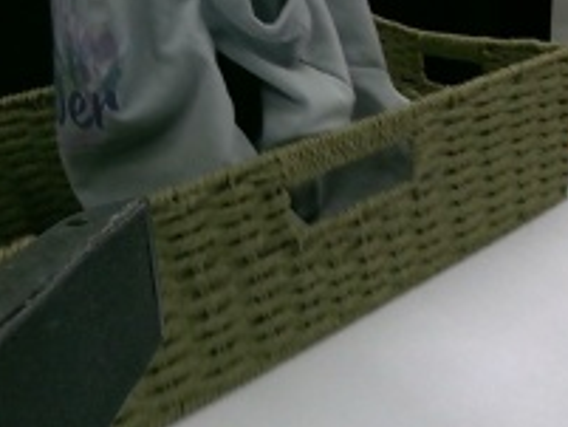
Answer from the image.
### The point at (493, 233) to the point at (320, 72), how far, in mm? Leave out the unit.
171

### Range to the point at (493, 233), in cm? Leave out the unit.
40.2

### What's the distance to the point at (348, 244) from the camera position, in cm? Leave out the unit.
34.6

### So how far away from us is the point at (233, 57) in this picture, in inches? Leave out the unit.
12.4

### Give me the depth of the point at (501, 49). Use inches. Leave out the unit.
17.2

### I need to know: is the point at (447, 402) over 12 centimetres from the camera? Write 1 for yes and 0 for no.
1

